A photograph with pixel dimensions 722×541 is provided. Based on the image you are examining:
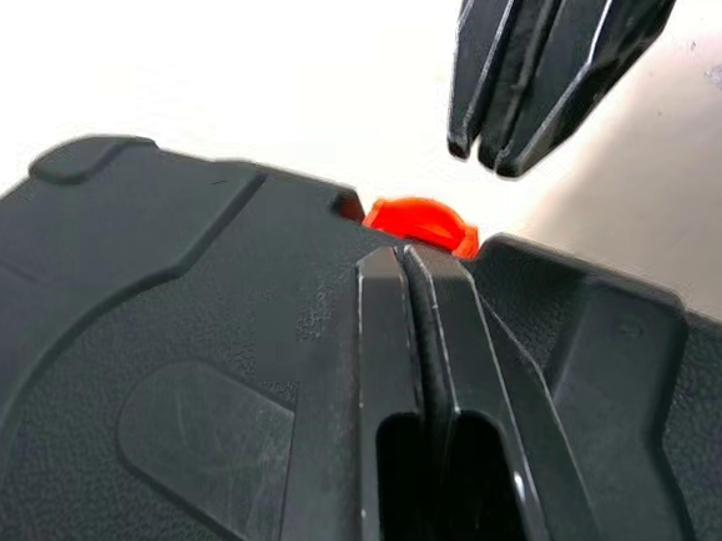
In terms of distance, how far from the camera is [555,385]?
0.324 ft

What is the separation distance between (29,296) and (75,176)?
5.2 centimetres

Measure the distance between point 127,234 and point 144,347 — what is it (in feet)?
0.145

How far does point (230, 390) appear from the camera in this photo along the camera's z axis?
0.329ft

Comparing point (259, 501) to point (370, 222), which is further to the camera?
point (370, 222)

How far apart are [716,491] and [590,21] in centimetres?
8.4

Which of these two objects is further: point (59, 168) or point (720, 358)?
point (59, 168)

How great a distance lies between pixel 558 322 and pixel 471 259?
0.096 feet

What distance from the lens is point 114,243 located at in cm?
14.1

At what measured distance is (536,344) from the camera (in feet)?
0.348

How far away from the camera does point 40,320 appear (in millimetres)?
123

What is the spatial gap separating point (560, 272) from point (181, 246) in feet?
0.323

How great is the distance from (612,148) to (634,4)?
14.3 cm

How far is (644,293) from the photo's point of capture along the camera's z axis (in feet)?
0.364

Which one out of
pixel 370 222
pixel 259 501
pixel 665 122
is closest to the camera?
pixel 259 501

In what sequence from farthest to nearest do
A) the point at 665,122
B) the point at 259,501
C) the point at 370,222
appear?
the point at 665,122 → the point at 370,222 → the point at 259,501

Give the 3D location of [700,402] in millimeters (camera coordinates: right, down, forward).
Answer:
(67, 26, 93)

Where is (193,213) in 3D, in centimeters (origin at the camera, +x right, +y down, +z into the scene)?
(-4.8, -1.6, 14.3)

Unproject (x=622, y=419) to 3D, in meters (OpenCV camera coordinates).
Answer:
(0.051, 0.029, 0.092)

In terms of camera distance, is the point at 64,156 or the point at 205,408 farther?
the point at 64,156

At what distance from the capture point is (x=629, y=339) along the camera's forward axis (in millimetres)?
103

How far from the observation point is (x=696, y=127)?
0.208 meters

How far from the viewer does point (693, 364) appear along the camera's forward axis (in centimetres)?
9.8
